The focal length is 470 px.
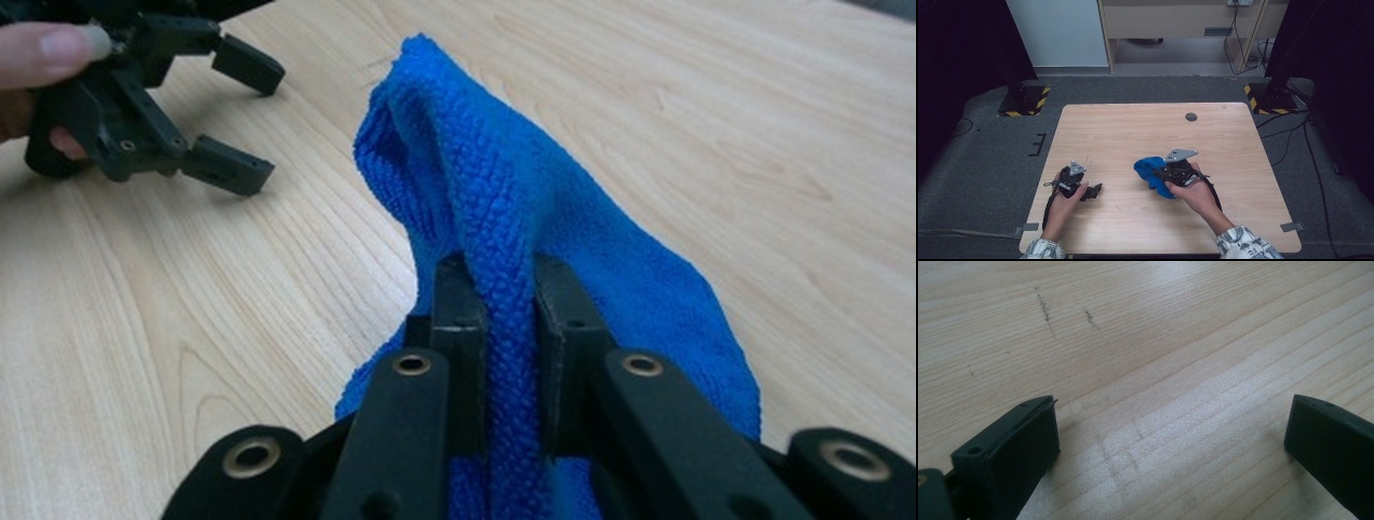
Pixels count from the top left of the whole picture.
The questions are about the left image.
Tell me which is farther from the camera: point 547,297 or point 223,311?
point 223,311

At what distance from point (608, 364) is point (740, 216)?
200mm

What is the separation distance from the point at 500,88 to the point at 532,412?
261mm

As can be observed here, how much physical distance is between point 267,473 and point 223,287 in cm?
19.6

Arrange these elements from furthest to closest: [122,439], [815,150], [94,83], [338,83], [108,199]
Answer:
1. [338,83]
2. [108,199]
3. [815,150]
4. [94,83]
5. [122,439]

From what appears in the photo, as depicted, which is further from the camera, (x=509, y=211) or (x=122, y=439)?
(x=122, y=439)

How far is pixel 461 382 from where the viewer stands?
7.7 cm

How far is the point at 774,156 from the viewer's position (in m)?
0.249

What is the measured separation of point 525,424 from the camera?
0.274 ft

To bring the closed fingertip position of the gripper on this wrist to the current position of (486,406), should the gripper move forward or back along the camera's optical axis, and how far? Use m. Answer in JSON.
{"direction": "back", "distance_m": 0.028}

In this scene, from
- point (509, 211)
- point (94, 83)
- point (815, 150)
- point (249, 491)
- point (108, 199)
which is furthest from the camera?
point (108, 199)

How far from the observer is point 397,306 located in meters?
0.213

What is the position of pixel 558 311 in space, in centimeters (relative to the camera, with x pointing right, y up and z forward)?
(1.7, -0.9, 8.0)

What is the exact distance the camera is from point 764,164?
24.7cm

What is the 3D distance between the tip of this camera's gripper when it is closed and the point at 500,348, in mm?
29

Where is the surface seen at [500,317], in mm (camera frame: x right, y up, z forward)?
(8, -11, 87)

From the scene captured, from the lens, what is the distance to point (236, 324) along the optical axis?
0.702 feet

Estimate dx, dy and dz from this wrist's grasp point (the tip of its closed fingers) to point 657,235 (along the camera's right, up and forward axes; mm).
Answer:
(87, 18, 112)

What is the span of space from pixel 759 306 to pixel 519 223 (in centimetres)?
15.9

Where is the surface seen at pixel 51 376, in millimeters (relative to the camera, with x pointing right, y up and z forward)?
(-179, -51, 206)

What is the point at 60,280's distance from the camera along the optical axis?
238 mm

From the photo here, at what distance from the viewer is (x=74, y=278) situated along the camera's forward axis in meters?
0.238

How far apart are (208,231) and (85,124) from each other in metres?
0.070

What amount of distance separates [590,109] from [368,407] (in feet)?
0.874

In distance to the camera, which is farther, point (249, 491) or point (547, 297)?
point (547, 297)

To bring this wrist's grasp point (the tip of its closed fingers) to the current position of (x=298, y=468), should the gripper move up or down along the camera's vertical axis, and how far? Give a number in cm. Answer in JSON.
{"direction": "down", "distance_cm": 1.8}

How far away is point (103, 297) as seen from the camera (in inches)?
9.03
